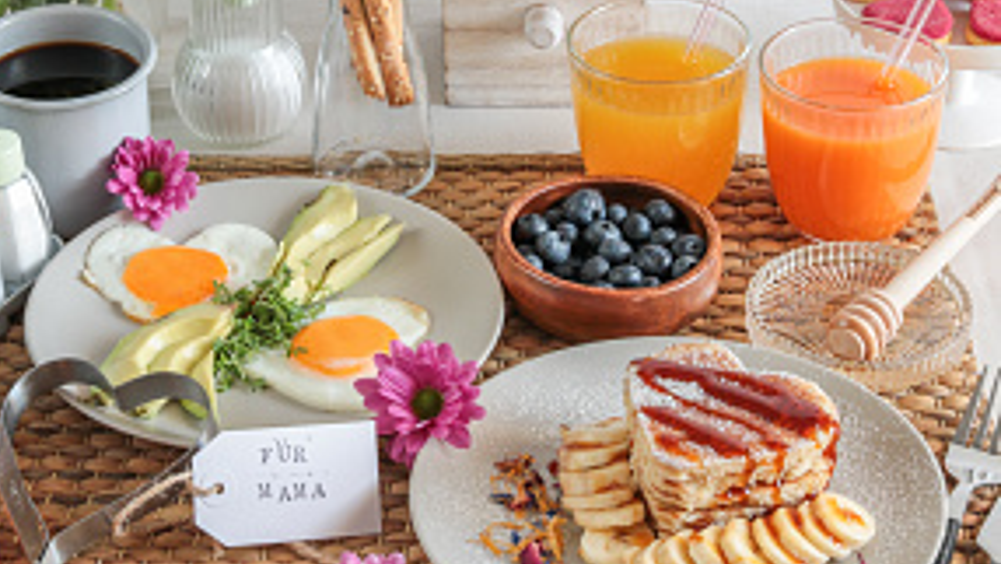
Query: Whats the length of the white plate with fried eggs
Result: My estimate is 0.22m.
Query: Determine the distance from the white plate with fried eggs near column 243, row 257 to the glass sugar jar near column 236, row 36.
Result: Approximately 0.17m.
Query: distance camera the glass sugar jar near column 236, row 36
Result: Its depth is about 1.48m.
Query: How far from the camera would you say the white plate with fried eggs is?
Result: Looks like 1.35m.
